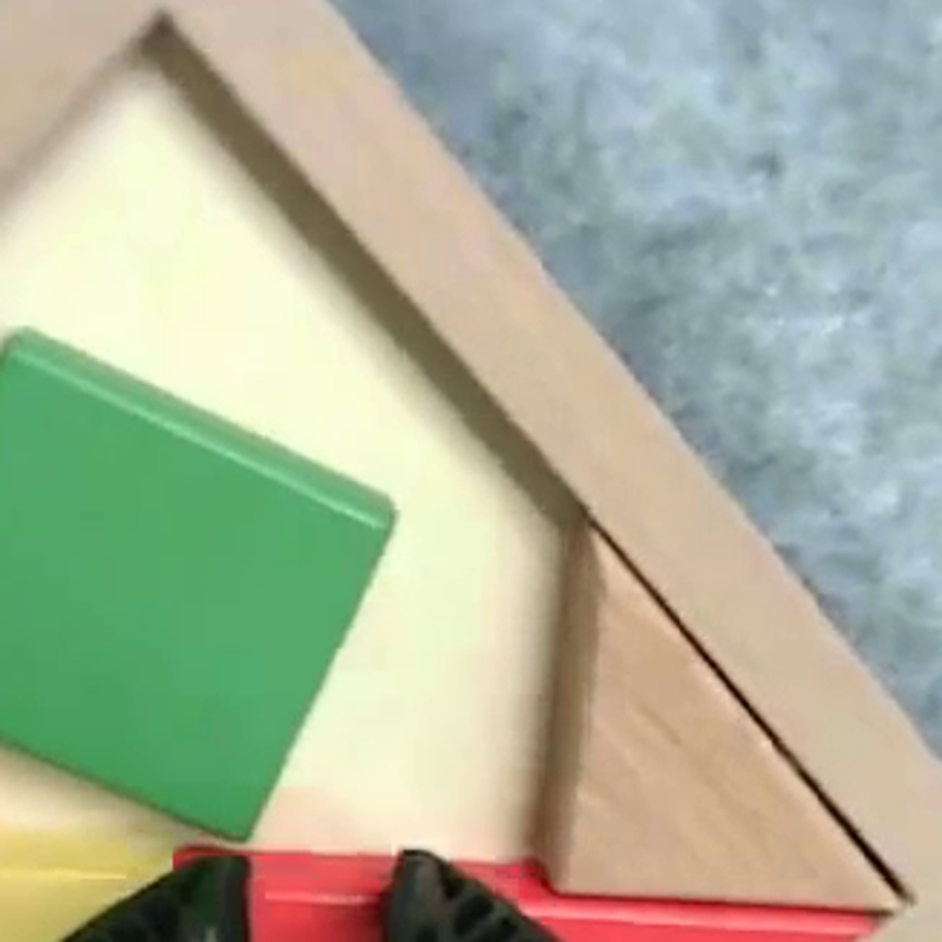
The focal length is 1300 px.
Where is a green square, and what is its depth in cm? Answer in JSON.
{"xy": [148, 577], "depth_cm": 11.2}
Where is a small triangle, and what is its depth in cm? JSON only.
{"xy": [672, 799], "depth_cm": 12.0}
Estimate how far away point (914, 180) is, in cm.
11.1
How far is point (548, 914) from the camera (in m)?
0.121
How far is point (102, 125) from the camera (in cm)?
10.4
